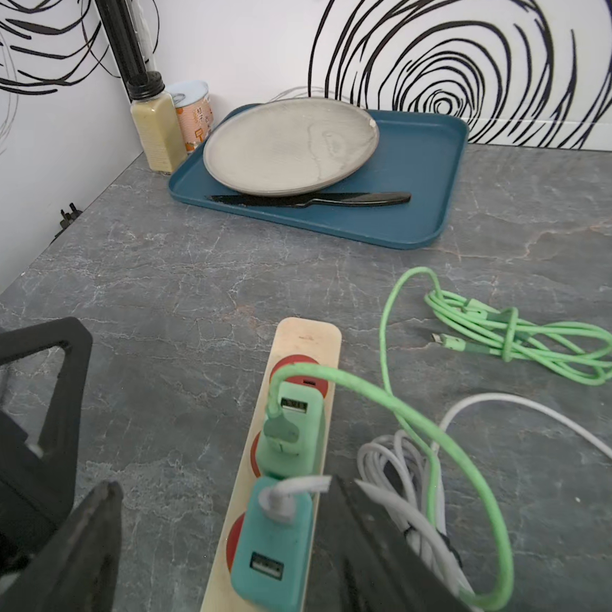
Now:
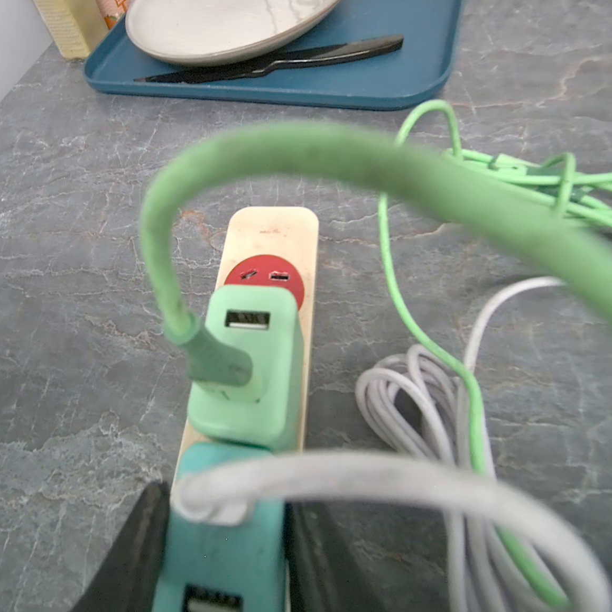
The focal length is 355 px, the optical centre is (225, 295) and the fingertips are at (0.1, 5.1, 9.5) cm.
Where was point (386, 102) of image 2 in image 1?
[395, 244]
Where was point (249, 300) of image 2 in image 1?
[295, 394]
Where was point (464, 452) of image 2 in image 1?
[424, 508]
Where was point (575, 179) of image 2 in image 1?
[517, 328]
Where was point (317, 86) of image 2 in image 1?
[343, 224]
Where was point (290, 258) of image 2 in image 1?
[319, 360]
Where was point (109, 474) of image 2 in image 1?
[173, 495]
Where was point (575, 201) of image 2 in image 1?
[522, 340]
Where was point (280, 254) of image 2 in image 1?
[312, 356]
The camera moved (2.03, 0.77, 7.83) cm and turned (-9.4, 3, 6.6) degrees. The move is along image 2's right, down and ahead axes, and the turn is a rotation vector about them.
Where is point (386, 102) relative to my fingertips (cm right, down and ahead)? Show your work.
In image 1: (395, 244)
Lens distortion: small, but non-square pixels can throw off triangulation
Depth ≈ 23.0 cm
Right of the camera ≈ 10.5 cm
Down from the camera ≈ -11.7 cm
Offset = (right, down, depth) − fingertips = (10.5, -11.7, 23.0) − (0.1, 5.1, 9.5) = (10.4, -16.8, 13.5) cm
Would the fingertips close on that exact spot? no
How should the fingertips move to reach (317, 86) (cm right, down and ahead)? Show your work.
In image 1: (343, 224)
Lens distortion: small, but non-square pixels can throw off triangulation
Depth ≈ 26.3 cm
Right of the camera ≈ 6.8 cm
Down from the camera ≈ -14.4 cm
Offset = (right, down, depth) − fingertips = (6.8, -14.4, 26.3) − (0.1, 5.1, 9.5) = (6.7, -19.5, 16.8) cm
Would the fingertips close on that exact spot? no
